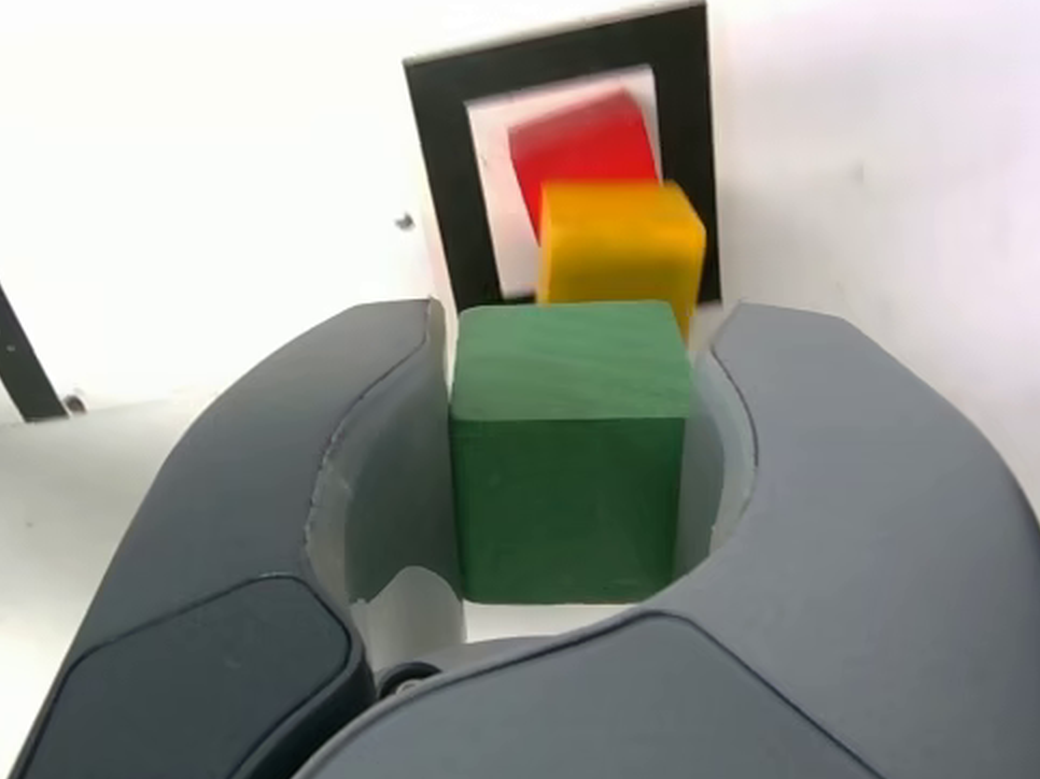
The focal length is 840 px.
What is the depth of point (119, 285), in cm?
31.9
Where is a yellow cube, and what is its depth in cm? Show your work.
Pixel: (627, 239)
Edges: (543, 252), (700, 262)
Apparent size = √((700 - 543)² + (262 - 252)²) = 157 px
Actual size ≈ 4.0 cm
Distance = focal length · actual size / apparent size = 840 · 4.0 / 157 = 21.4 cm
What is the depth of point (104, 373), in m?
0.338
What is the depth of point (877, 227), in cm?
29.4
